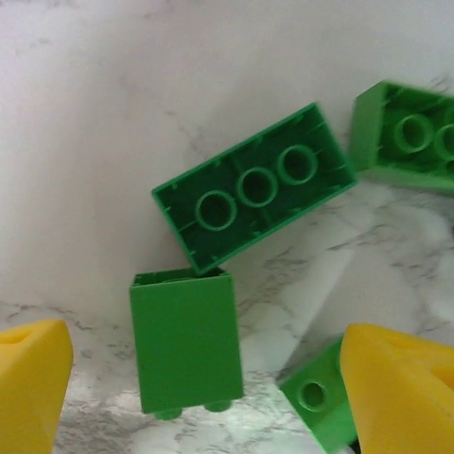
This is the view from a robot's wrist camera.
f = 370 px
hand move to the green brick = 0.6 centimetres to the left, 1.3 centimetres down, 1.0 centimetres forward.
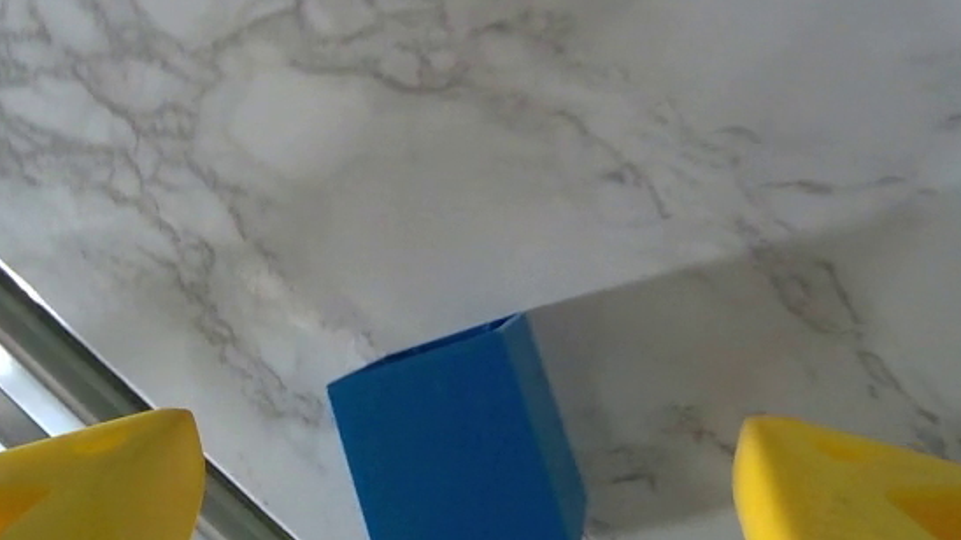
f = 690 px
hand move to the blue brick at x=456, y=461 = 0.2 centimetres to the left, 1.2 centimetres down, 1.0 centimetres forward.
